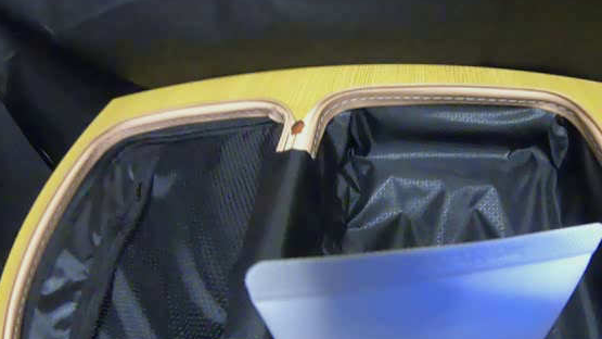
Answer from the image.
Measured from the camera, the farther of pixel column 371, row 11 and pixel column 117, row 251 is pixel column 371, row 11.
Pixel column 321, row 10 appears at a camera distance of 0.360 metres.
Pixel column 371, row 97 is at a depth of 0.254 metres.
